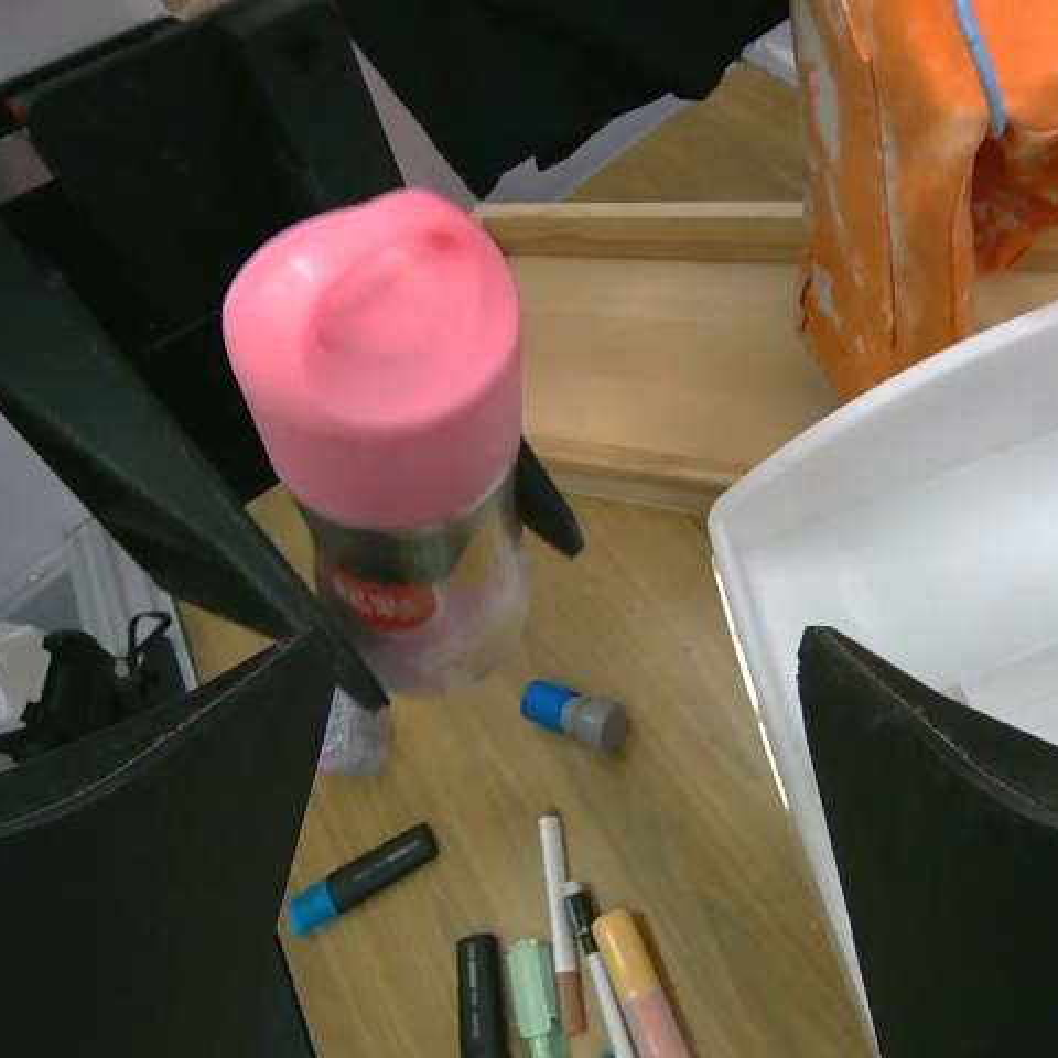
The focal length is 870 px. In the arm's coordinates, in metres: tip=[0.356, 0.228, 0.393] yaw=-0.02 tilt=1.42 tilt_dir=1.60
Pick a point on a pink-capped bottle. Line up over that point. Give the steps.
Pink-capped bottle: pixel (373, 318)
Spot straight below the gripper: (830, 916)
Offset right in the picture ~ -0.003 m
Offset up in the picture ~ 0.025 m
Picture right, in the arm's axes = (cos(yaw), sin(yaw)) = (cos(-0.02), sin(-0.02)) = (1.000, -0.020)
Picture up, in the arm's axes = (-sin(yaw), cos(yaw)) = (0.020, 1.000)
Move = offset right * picture right + offset up * picture up = -0.003 * (1.000, -0.020) + 0.025 * (0.020, 1.000) = (-0.003, 0.025) m
Target = tip + move = (0.356, 0.228) + (-0.003, 0.025) = (0.353, 0.253) m
Distance to move = sqrt((-0.003)**2 + 0.025**2) = 0.025 m
Lined up to begin with (within 0.02 m)? 0.025 >= 0.02, so no
